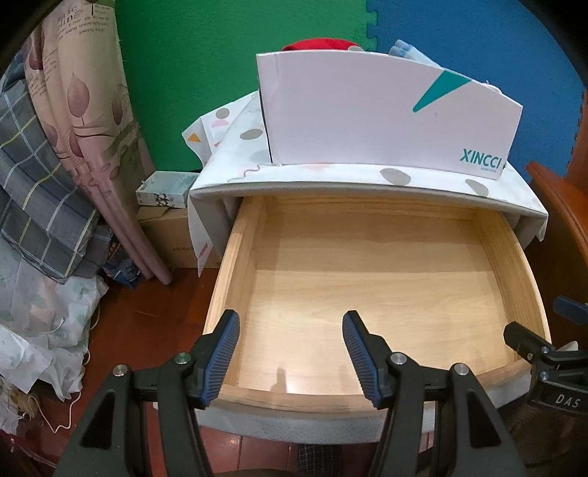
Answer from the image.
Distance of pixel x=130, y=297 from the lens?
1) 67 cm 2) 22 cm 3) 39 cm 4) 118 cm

1

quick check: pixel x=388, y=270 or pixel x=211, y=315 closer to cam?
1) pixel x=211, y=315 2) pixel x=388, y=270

1

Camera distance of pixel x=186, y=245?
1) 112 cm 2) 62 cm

2

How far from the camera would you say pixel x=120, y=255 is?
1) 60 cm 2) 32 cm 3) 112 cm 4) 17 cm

1

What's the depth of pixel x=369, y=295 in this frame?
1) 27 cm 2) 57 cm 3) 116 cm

1

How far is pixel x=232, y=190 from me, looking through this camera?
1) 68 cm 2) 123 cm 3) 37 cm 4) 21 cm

4

